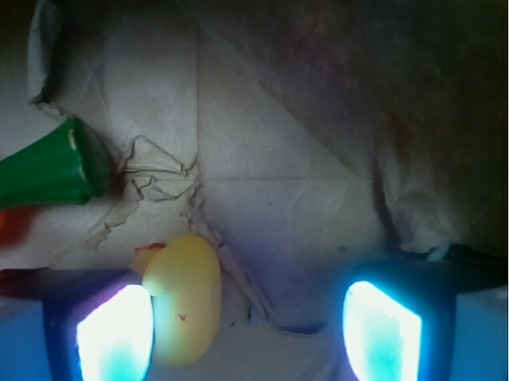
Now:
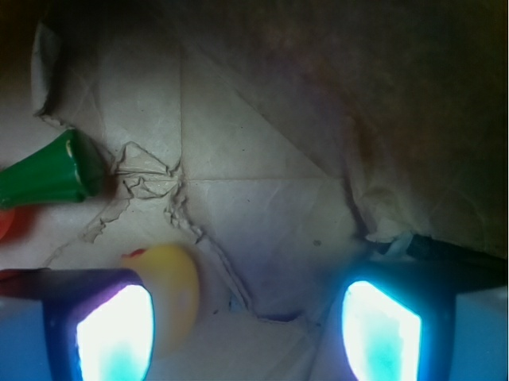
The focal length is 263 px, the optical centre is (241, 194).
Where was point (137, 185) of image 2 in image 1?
[148, 185]
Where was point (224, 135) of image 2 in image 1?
[245, 130]
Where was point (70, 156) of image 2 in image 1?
[73, 149]
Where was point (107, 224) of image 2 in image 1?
[113, 228]
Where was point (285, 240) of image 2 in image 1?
[309, 246]
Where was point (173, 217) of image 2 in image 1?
[191, 222]
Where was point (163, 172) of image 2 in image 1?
[177, 171]
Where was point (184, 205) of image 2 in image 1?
[201, 209]
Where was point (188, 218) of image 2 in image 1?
[207, 223]
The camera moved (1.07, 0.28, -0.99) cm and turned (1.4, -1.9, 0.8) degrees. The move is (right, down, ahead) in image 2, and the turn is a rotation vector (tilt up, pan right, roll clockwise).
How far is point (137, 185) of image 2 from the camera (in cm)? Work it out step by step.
Same point in image 1: (148, 185)
Lens distortion: small
Corrected for the turn = (148, 185) rotated by (-1.4, 1.9, -0.8) degrees = (158, 193)
Disparity in x = 158 - 137 = 21 px
Pixels from centre = 158 - 241 = -83 px
Depth = (focal length * move right - pixels from centre * move ahead) / disparity = (263 * 1.07 - (-83) * (-0.99)) / 21 = (281.41 - 82.17) / 21 = 199.24 / 21 = 9.5 cm
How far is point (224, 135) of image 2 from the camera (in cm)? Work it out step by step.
Same point in image 1: (245, 130)
Lens distortion: small
Corrected for the turn = (245, 130) rotated by (-1.4, 1.9, -0.8) degrees = (253, 137)
Disparity in x = 253 - 224 = 29 px
Pixels from centre = 253 - 241 = 12 px
Depth = (focal length * move right - pixels from centre * move ahead) / disparity = (263 * 1.07 - 12 * (-0.99)) / 29 = (281.41 - (-11.88)) / 29 = 293.29 / 29 = 10.1 cm
